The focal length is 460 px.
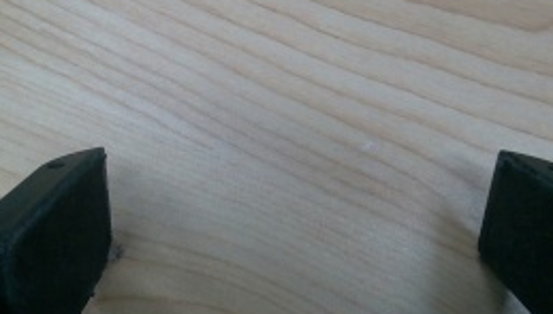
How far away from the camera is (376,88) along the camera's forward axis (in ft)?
0.403

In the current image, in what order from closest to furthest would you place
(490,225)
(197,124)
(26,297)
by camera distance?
(26,297)
(490,225)
(197,124)

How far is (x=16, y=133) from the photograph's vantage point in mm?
111

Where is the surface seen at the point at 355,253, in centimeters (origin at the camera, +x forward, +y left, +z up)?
(10.2, -1.7, -2.1)

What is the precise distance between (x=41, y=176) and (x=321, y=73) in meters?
0.075

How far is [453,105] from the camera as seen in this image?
0.121 meters

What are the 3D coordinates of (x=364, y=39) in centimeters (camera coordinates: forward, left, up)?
(13.0, -2.4, 3.3)

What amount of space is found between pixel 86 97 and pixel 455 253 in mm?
96

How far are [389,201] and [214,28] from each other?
6.7cm

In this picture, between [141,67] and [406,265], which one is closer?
[406,265]

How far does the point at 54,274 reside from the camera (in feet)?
0.225

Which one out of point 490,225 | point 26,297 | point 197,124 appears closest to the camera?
point 26,297

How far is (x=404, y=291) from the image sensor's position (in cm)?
9.9

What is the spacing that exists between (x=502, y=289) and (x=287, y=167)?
0.053m

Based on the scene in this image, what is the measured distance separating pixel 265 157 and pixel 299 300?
0.112 feet

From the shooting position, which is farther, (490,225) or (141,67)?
(141,67)

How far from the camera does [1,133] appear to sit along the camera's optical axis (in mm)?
111

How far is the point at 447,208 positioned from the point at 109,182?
0.257ft

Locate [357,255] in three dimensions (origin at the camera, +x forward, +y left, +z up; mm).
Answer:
(102, -17, -21)

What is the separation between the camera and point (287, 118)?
11.7 centimetres

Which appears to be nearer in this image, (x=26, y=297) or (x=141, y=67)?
(x=26, y=297)

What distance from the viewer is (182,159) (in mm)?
110

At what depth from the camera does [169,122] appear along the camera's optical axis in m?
0.115
